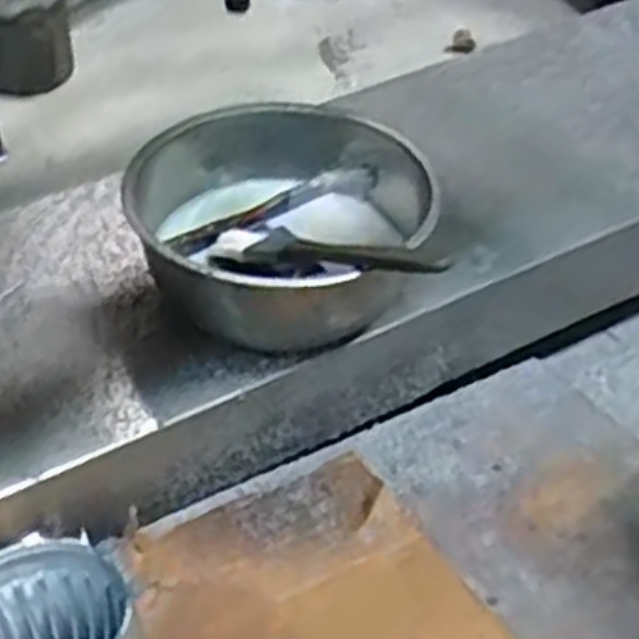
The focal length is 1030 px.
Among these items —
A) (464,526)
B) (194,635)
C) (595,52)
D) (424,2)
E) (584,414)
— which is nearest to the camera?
(194,635)

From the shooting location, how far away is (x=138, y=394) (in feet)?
1.980

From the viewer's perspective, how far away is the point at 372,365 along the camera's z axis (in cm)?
67.8

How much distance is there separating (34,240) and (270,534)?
0.275 metres

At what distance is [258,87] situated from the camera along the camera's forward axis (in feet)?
3.805

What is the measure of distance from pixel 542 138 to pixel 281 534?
0.439m

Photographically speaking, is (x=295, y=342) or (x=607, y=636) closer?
(x=607, y=636)

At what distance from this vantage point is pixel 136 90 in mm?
1108

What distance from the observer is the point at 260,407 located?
2.095ft

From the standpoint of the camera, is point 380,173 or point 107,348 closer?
point 107,348

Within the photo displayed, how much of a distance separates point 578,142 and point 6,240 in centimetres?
46.5

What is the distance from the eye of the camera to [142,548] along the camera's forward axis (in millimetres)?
578

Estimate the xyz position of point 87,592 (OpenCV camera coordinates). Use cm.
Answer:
(-10.6, 12.5, 45.6)

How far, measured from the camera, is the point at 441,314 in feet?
2.276

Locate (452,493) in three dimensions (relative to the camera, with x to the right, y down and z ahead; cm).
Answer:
(7.8, 10.5, 62.8)

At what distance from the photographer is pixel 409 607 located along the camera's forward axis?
55.6 centimetres

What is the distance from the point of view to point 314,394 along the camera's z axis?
65.7cm

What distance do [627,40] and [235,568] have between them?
2.090ft

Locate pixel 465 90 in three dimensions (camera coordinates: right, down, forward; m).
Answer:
(0.117, -0.186, 0.889)

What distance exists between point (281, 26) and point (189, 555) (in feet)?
2.460

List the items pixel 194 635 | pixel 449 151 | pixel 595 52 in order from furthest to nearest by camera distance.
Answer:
1. pixel 595 52
2. pixel 449 151
3. pixel 194 635

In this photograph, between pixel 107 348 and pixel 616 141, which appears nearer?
pixel 107 348

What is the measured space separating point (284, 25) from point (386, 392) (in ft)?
1.994
